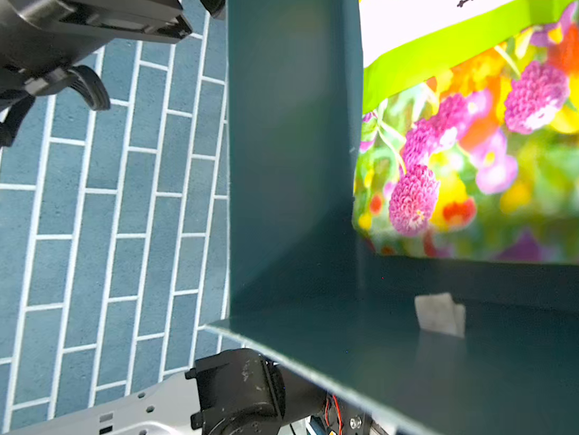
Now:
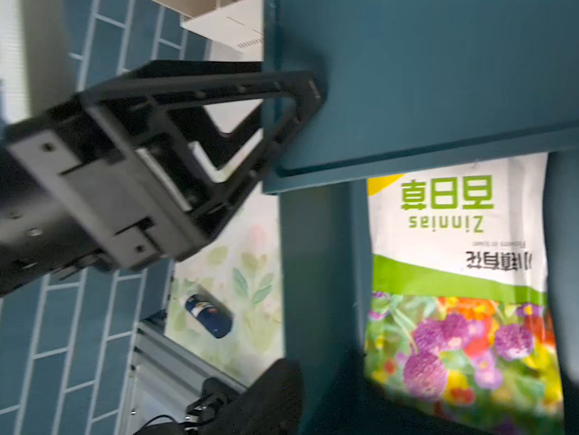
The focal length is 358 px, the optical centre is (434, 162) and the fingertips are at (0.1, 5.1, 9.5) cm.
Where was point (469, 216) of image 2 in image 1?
out of view
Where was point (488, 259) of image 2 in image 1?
out of view
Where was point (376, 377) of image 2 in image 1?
[361, 223]
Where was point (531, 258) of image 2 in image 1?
out of view
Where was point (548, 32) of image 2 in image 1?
out of view
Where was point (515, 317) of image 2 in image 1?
[532, 50]
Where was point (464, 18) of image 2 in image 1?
out of view
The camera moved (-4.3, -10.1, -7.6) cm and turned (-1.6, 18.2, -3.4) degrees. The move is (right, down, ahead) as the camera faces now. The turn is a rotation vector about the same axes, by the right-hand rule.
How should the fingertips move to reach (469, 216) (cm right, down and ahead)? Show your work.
In image 1: out of view, so can't triangulate
Depth ≈ 18.9 cm
Right of the camera ≈ 1.9 cm
Down from the camera ≈ 2.7 cm
From the fingertips = (right, down, depth) - fingertips = (1.9, 2.7, 18.9) - (0.1, 5.1, 9.5) = (1.8, -2.4, 9.4) cm
Between the fingers? no
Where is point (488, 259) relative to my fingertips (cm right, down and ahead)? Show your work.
In image 1: out of view, so can't triangulate
Depth ≈ 18.4 cm
Right of the camera ≈ 2.8 cm
Down from the camera ≈ 4.6 cm
From the fingertips = (right, down, depth) - fingertips = (2.8, 4.6, 18.4) - (0.1, 5.1, 9.5) = (2.7, -0.5, 8.9) cm
Between the fingers? no
